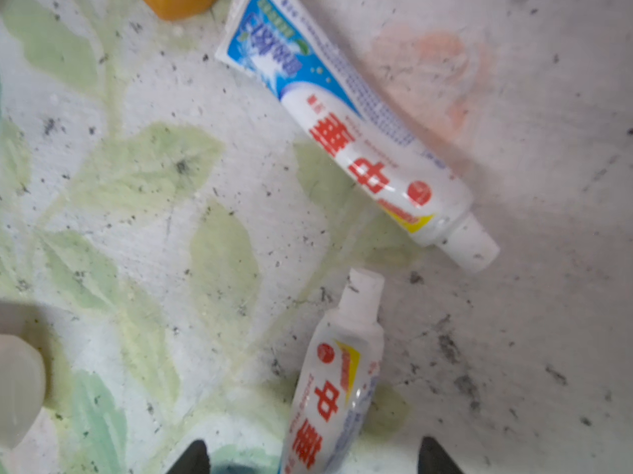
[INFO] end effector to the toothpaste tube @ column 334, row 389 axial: 14 mm
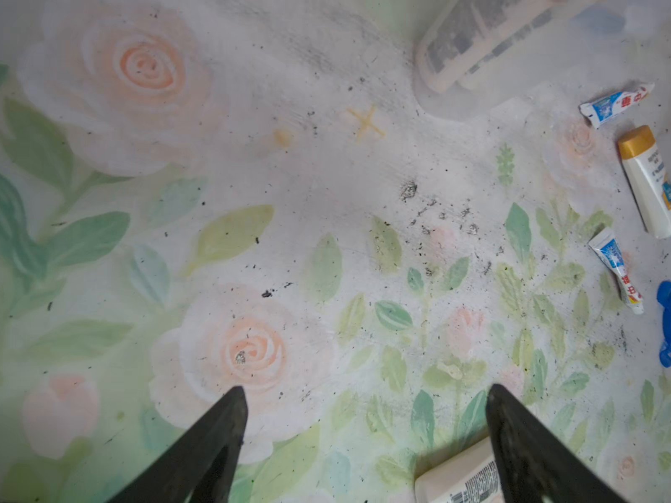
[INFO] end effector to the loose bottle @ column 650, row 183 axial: 242 mm
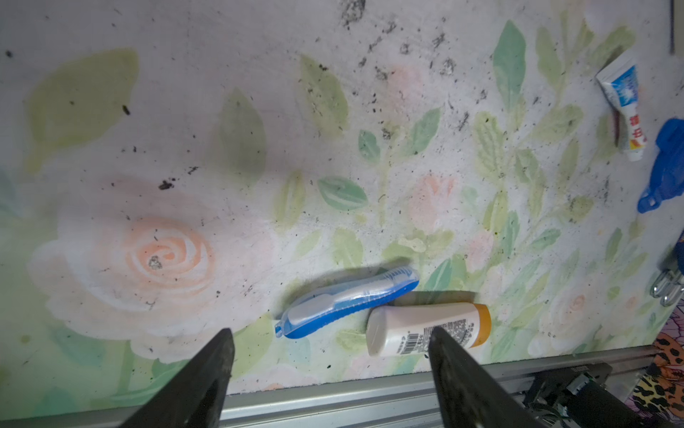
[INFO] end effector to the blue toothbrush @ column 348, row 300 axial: 56 mm
